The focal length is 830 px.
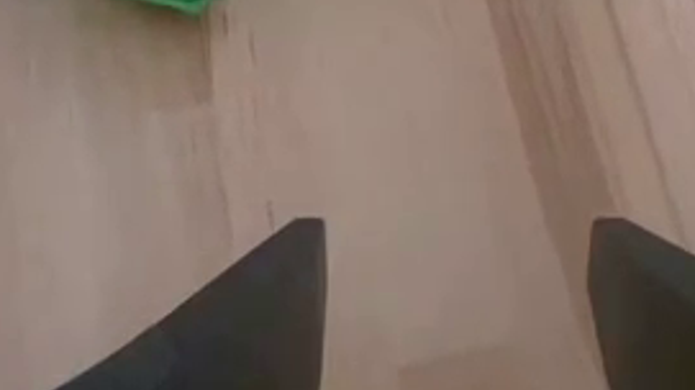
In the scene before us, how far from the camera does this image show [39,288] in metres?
0.286

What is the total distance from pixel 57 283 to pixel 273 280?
8.70 inches

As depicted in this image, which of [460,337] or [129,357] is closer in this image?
[129,357]

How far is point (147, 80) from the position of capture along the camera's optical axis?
0.305 meters

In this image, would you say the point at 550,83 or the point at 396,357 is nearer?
the point at 396,357

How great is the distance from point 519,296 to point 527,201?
0.114ft

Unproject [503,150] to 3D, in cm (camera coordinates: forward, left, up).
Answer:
(30.9, -5.9, 1.7)

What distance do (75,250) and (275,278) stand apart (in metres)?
0.220

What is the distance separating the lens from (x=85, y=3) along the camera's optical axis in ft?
1.019

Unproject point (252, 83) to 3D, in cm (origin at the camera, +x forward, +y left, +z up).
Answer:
(30.8, 3.5, 4.2)

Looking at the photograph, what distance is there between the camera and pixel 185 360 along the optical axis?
2.73 inches

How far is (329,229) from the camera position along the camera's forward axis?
29.8 centimetres

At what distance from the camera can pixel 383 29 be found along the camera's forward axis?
0.317m

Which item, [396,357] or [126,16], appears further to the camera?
[126,16]

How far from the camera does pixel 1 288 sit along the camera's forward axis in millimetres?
285

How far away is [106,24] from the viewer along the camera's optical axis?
309 millimetres

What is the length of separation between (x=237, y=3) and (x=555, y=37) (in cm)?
12.5

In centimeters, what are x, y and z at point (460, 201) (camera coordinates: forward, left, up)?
(30.3, -4.1, -0.2)

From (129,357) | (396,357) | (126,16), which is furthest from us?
(126,16)

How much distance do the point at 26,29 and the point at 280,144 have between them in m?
0.103

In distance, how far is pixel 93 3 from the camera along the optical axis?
1.020 ft

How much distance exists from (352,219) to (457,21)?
3.50 inches

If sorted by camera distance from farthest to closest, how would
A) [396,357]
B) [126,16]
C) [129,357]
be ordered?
1. [126,16]
2. [396,357]
3. [129,357]
